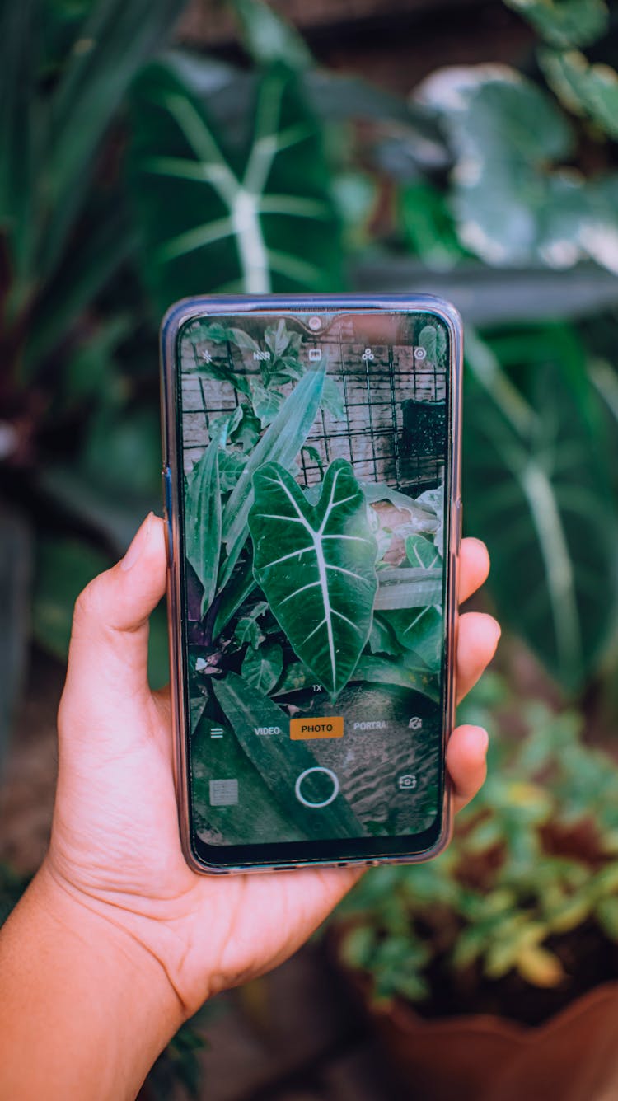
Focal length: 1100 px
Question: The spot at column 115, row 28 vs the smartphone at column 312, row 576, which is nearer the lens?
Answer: the smartphone at column 312, row 576

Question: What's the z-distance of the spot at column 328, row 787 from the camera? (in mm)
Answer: 321 millimeters

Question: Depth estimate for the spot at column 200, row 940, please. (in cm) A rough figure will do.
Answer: 31 centimeters

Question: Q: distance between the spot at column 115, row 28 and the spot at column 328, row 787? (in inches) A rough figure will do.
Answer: 13 inches

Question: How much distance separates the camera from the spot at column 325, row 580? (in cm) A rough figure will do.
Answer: 31 centimeters

